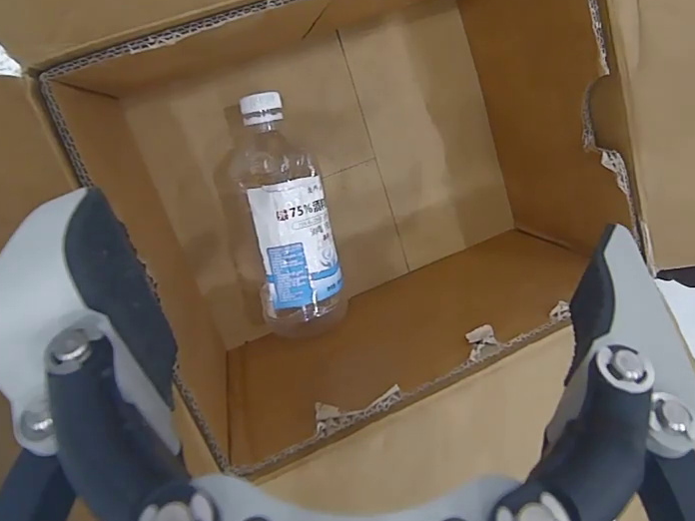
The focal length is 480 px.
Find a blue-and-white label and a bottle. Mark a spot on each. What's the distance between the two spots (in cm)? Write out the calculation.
Blue-and-white label: pixel (290, 213), depth ≈ 33.9 cm
Bottle: pixel (303, 300), depth ≈ 35.0 cm
Offset in the image plane ≈ 6.5 cm
Depth offset = 35.0 - 33.9 = 1.1 cm
Straight-line distance = sqrt(offset in the image plane^2 + depth offset^2) = sqrt(6.5^2 + 1.1^2) = 6.6 cm
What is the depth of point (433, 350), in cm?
31.5
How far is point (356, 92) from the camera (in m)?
0.405
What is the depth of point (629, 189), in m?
0.308
